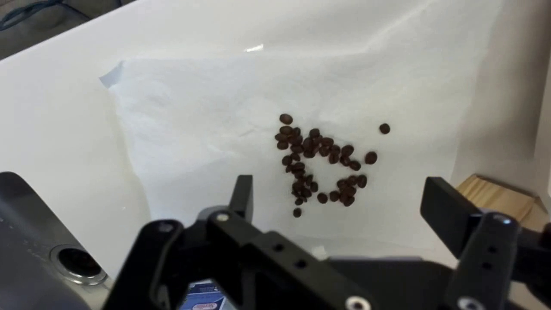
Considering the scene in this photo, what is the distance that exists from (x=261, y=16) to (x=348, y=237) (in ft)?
0.703

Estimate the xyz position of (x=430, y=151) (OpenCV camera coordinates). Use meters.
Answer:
(0.125, -0.004, 0.258)

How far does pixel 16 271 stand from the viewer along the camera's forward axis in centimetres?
68.4

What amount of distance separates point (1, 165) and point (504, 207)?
18.02 inches

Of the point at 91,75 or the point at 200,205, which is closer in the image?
the point at 91,75

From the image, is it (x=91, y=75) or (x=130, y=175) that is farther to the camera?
(x=130, y=175)

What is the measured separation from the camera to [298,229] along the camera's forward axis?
31.1 centimetres

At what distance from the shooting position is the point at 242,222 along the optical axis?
0.371 feet

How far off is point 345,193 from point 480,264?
0.645 ft

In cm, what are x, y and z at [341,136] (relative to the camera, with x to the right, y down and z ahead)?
(5.2, -1.6, 25.6)

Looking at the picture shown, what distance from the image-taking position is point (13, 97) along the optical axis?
0.879 feet

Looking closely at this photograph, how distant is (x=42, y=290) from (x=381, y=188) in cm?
80.8

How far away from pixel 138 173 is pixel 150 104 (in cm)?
7.4

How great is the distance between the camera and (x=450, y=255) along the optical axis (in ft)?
1.021

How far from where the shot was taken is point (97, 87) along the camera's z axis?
0.256 m

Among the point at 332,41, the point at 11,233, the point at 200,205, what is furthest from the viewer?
the point at 11,233

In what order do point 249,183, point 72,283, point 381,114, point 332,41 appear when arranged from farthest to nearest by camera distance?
point 72,283 → point 381,114 → point 332,41 → point 249,183

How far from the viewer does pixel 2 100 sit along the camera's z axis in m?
0.271

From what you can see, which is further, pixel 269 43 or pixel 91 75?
pixel 91 75

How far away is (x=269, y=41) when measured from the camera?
22.5 cm

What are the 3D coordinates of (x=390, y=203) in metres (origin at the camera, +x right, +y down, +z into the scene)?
(0.102, 0.043, 0.286)

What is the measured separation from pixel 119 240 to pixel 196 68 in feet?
0.726

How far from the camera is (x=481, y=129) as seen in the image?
245 millimetres
